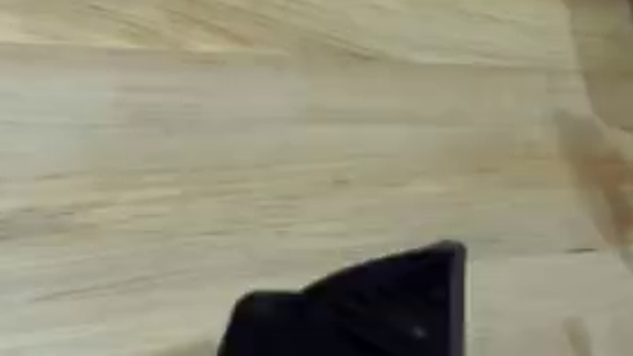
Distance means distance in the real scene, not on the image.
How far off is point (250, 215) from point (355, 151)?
0.079 metres

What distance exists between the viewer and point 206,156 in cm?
48.6

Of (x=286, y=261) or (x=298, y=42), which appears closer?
(x=286, y=261)

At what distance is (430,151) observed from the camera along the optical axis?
0.535 metres

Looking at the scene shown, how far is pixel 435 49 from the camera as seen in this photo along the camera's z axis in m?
0.564

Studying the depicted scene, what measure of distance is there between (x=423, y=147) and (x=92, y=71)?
0.652ft

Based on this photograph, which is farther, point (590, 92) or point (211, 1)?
point (590, 92)

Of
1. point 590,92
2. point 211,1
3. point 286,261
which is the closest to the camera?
point 286,261

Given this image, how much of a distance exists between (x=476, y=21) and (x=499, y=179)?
0.119 metres

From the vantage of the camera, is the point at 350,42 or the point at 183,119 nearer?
the point at 183,119

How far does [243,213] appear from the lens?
0.481 meters

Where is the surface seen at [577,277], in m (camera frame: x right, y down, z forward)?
(0.175, 0.067, 0.540)

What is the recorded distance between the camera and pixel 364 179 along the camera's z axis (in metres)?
0.513

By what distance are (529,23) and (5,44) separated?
34.4 centimetres

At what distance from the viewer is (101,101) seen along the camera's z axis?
1.564 ft

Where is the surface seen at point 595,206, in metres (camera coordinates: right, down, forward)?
(0.197, 0.020, 0.565)

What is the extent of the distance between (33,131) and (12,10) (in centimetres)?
6.9

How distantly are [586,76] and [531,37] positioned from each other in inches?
2.06

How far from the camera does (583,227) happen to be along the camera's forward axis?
1.824 ft

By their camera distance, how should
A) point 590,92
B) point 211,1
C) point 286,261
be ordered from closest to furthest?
point 286,261
point 211,1
point 590,92

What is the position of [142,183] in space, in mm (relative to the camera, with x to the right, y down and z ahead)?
(-90, 3, 469)

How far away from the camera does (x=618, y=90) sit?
610mm

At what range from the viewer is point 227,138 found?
19.41 inches
